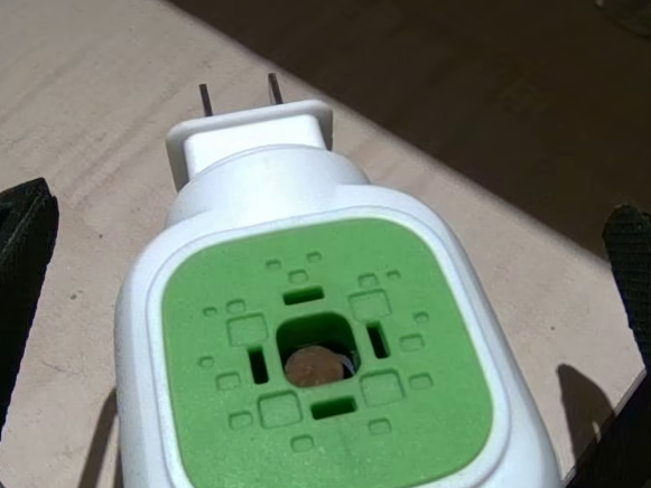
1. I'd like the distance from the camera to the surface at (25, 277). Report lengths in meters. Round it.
Approx. 0.10 m.
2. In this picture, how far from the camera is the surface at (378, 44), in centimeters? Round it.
Approx. 25 cm.
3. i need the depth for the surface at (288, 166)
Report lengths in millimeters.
Approx. 103 mm.
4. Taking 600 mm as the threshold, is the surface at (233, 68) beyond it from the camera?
No.
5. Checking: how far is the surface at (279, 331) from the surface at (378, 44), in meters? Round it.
Approx. 0.18 m.
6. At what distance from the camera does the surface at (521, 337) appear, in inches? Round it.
Approx. 7 in.
